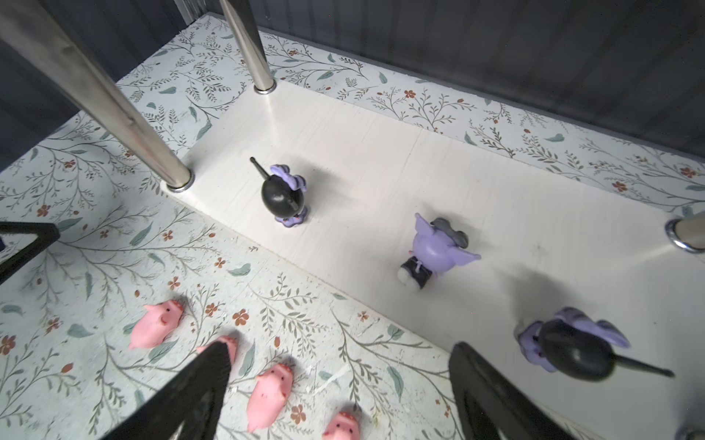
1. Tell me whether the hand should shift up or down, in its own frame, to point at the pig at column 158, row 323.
Move down.
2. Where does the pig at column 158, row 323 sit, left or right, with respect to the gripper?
Hmm, left.
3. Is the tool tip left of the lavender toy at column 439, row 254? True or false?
True
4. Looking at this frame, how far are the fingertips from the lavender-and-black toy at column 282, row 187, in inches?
It measures 5.2 inches.
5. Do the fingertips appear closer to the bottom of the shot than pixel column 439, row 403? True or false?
False.
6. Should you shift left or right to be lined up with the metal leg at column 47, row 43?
Confirmed: left.
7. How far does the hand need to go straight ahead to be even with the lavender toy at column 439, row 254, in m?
Close to 0.093 metres.
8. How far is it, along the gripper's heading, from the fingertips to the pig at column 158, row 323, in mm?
Around 113 millimetres to go.
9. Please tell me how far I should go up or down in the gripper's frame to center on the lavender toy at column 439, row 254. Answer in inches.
Move 0.9 inches down.
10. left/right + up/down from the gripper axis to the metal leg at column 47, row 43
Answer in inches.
You'd move 6.8 inches left and 4.2 inches up.
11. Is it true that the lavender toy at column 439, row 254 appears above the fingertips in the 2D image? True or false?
True.
